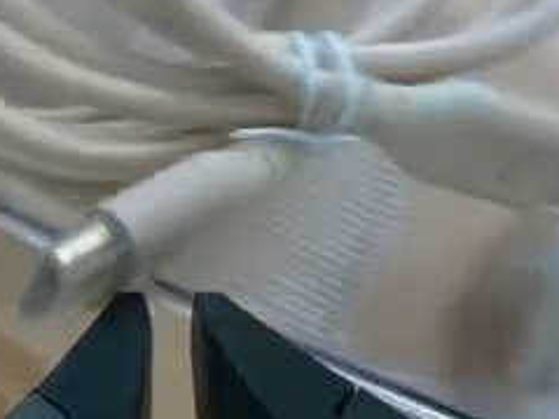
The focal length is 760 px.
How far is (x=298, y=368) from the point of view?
85mm

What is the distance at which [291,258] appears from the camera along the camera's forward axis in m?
0.232

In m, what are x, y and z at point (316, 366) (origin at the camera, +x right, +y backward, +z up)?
(0.004, -0.087, -0.017)

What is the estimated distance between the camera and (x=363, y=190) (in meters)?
0.243

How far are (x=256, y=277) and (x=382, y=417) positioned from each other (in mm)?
154

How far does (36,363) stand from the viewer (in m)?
0.206

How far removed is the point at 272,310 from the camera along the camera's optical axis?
8.96 inches

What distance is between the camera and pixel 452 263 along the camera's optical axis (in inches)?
9.64

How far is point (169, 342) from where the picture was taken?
0.714ft

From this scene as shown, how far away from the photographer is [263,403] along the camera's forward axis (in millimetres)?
77

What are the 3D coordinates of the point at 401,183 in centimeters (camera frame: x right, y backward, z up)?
(3.5, -24.6, 0.8)

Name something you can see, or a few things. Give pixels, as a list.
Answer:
- clear tray [323, 256]
